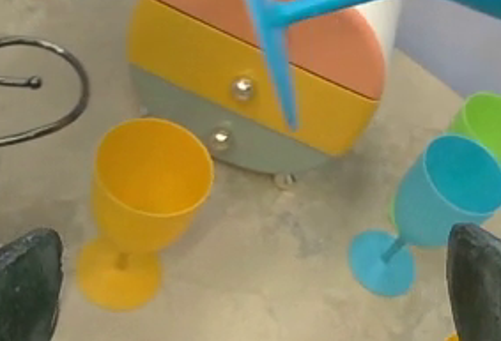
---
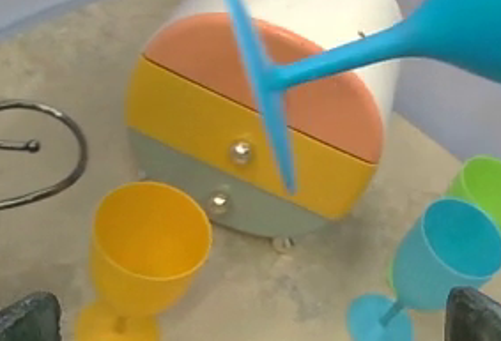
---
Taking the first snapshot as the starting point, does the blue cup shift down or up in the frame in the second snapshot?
Down.
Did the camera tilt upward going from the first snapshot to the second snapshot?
Yes.
